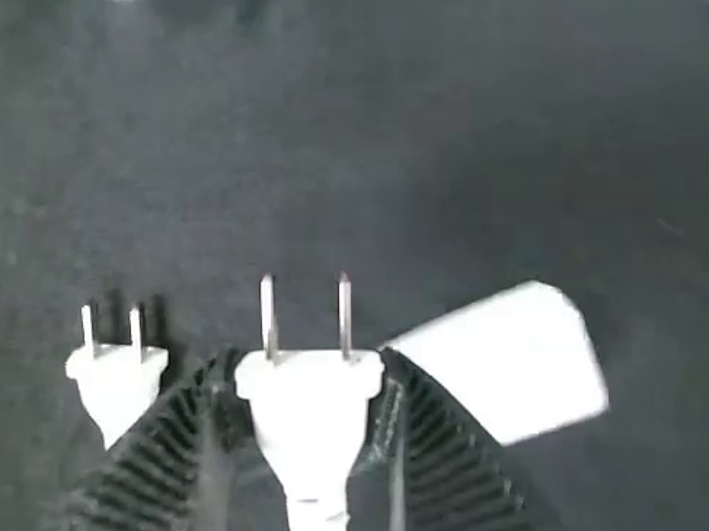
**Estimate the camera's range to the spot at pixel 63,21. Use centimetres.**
The estimated depth of the spot at pixel 63,21 from the camera is 15.6 cm.

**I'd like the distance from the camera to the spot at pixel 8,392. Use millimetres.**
Seen from the camera, the spot at pixel 8,392 lies at a depth of 187 mm.

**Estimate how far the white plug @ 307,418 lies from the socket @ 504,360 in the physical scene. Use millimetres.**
The 3D distance between the socket @ 504,360 and the white plug @ 307,418 comes to 57 mm.

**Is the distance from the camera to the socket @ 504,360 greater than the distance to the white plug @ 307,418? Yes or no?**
yes

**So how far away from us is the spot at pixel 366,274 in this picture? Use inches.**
From the viewpoint of this photo, the spot at pixel 366,274 is 6.7 in away.

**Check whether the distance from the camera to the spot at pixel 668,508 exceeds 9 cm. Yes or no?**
yes

